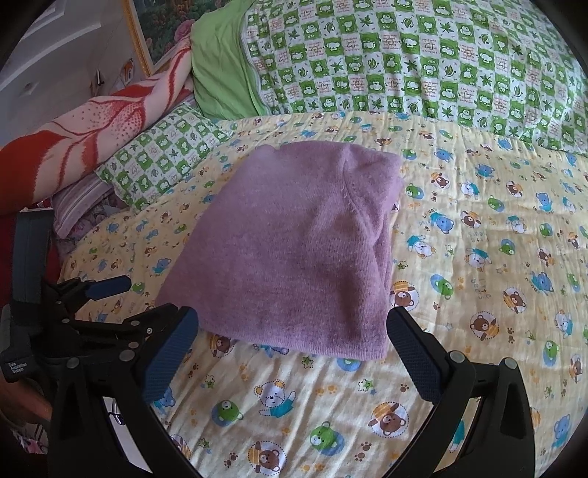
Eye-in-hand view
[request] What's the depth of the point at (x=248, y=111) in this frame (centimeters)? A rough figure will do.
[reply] 56 cm
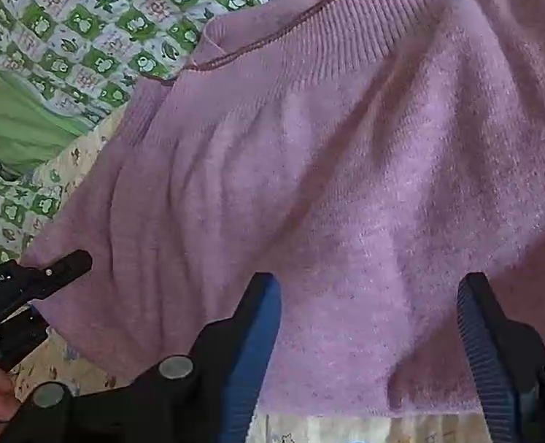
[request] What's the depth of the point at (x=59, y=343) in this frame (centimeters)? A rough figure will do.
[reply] 52 cm
